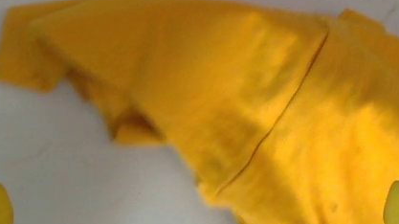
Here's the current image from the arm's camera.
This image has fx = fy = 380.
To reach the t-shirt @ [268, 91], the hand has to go right.
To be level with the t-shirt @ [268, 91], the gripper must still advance 0.06m.
